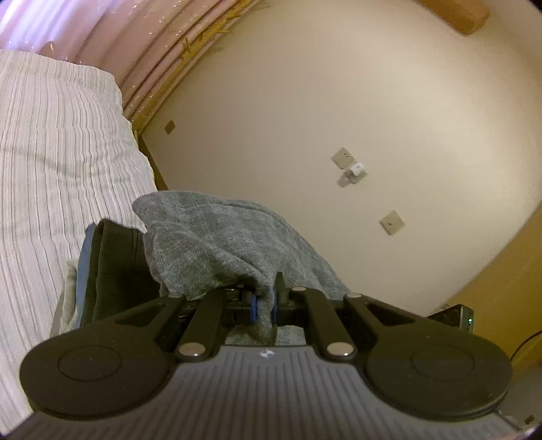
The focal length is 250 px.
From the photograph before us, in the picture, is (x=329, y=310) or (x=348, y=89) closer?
(x=329, y=310)

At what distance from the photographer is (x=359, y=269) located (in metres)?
1.112

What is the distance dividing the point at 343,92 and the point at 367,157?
0.358m

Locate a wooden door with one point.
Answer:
(501, 270)

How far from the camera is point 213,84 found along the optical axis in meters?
1.424

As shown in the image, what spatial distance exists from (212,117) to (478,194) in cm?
152.2

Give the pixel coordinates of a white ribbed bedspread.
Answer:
(50, 162)

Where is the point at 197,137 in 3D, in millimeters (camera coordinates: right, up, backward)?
(-456, 461, -1477)

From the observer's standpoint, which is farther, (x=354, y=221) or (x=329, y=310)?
(x=354, y=221)

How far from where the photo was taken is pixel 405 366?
46mm

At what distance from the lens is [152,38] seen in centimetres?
114.0

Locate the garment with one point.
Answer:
(220, 246)

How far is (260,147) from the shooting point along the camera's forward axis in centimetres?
131.7

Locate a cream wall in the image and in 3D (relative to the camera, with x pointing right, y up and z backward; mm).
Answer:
(305, 101), at (182, 570, -1209)

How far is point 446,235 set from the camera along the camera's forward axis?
94.0 centimetres

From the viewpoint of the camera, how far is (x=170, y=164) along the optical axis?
5.148 feet

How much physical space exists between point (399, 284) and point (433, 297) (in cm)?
19.5

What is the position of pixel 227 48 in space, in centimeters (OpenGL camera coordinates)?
(-28.4, 106.8, -138.5)

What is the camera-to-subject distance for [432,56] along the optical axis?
2.952 ft

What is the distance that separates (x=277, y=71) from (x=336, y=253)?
103.5 centimetres

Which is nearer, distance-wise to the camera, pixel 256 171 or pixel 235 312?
pixel 235 312
